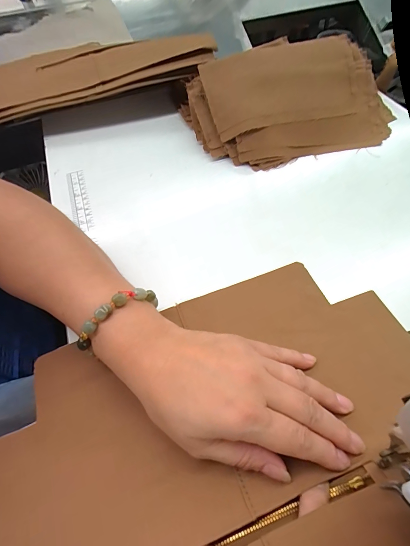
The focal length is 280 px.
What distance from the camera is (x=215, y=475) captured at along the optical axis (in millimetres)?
193

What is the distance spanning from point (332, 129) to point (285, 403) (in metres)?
0.367

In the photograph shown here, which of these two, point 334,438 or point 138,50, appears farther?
point 138,50

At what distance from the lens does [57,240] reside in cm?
23.1

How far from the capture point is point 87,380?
234 millimetres

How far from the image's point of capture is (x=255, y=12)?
786mm

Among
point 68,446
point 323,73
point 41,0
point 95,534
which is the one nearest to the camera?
point 95,534

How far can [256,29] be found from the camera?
728 mm

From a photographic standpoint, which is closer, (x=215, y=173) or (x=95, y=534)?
(x=95, y=534)

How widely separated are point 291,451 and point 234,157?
33.5 cm

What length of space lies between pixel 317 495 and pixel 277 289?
160mm

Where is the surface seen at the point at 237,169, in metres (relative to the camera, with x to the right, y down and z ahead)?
(0.043, -0.141, 0.375)

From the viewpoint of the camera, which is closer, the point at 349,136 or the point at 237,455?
the point at 237,455

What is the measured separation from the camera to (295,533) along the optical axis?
158 millimetres

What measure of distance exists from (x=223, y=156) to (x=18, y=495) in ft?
1.300

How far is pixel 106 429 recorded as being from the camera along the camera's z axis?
8.40 inches

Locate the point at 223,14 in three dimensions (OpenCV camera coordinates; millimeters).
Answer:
(50, -715, 764)

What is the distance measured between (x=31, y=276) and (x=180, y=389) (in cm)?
14.5

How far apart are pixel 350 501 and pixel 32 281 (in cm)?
26.7

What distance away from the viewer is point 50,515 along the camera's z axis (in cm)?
18.2

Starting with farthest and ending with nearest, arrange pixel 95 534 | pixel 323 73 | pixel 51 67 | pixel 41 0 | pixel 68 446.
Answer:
pixel 41 0, pixel 51 67, pixel 323 73, pixel 68 446, pixel 95 534

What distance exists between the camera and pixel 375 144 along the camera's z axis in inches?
15.26

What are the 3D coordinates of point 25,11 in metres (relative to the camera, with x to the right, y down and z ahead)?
(-0.397, -0.579, 0.611)
